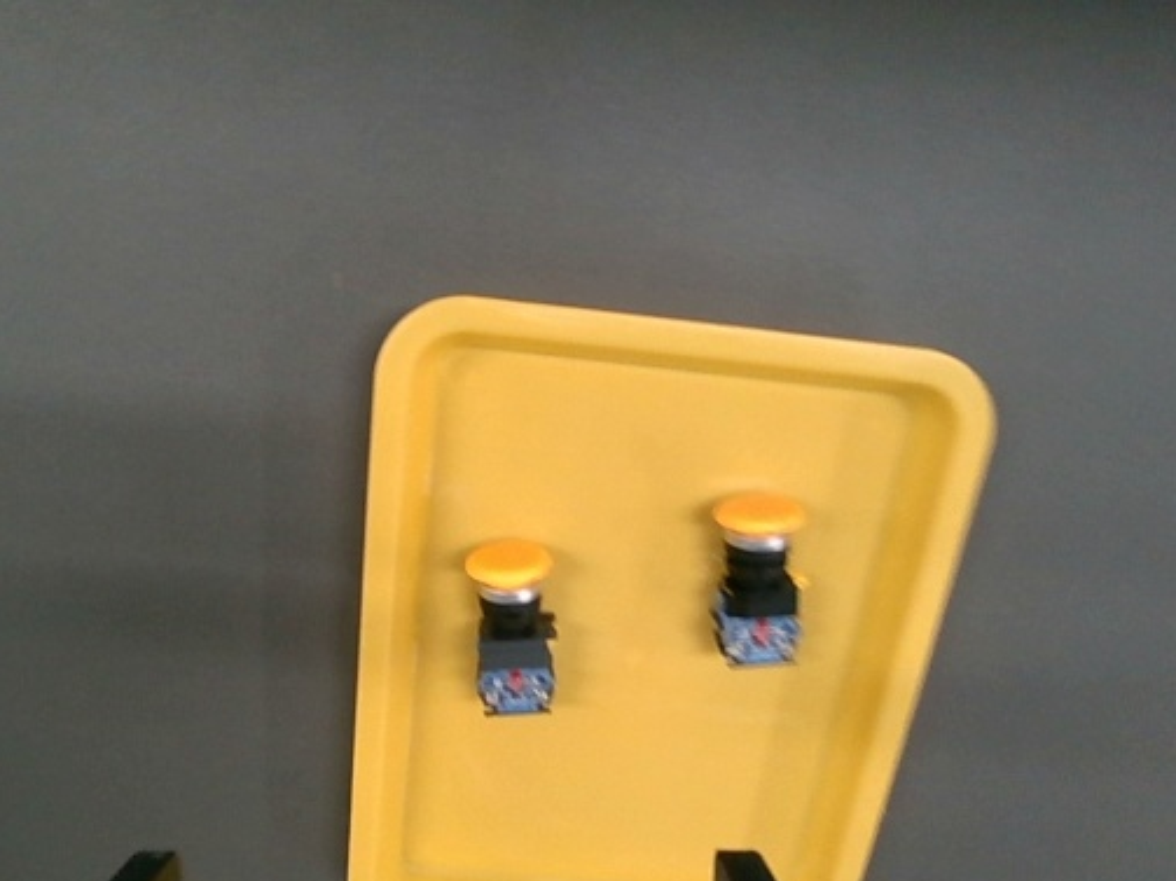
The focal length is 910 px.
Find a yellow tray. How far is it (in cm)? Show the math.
Position in the image: (573, 431)
Opposite edges: (362, 610), (925, 671)
Size in pixels = sqrt((925 - 362)^2 + (671 - 610)^2) = 566 px
Physical size ≈ 26.8 cm
Depth = focal length * physical size / size in pixels = 910 * 26.8 / 566 = 43.1 cm
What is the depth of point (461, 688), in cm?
46.2
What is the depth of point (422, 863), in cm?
49.9
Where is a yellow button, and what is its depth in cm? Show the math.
Position in the image: (508, 566)
Opposite edges: (466, 565), (550, 565)
Size in pixels = 550 - 466 = 84 px
Physical size ≈ 3.8 cm
Depth = focal length * physical size / size in pixels = 910 * 3.8 / 84 = 41.2 cm
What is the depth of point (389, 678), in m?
0.435
